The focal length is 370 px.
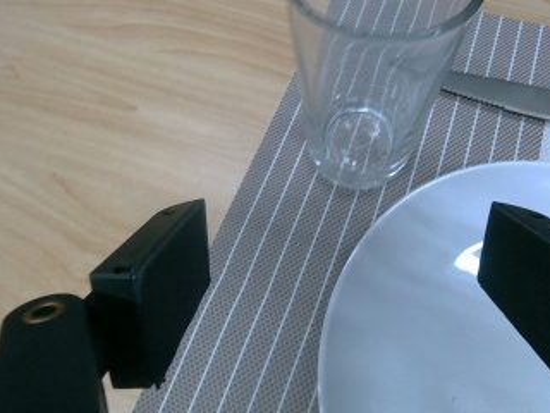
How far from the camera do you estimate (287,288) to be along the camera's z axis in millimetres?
189

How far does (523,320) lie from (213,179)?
17.0cm

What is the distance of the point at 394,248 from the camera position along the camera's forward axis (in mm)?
176

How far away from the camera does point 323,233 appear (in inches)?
7.73

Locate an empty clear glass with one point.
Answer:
(377,88)

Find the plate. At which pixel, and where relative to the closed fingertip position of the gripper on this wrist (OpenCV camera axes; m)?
[461,302], offset (0.070, 0.039, 0.059)

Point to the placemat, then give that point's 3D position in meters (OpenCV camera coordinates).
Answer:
(272,258), at (-0.001, 0.027, 0.195)

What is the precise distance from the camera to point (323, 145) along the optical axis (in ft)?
0.581

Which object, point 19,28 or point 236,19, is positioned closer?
point 236,19

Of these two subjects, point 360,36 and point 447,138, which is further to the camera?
point 447,138

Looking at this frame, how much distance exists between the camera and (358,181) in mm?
194

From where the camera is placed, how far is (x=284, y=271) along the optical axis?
0.629 ft

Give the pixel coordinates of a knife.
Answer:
[547,97]

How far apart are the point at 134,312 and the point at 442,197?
15.7cm

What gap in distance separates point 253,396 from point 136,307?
126 mm

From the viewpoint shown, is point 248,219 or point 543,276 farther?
point 248,219

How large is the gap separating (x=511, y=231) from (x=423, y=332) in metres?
0.100

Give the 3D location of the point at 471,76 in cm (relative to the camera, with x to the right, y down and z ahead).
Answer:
(11.9, -7.8, 21.5)

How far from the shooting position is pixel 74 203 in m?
0.225

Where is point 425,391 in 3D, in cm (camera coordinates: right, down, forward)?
(6.6, 8.2, 15.9)

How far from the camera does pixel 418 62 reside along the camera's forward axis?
0.397 feet
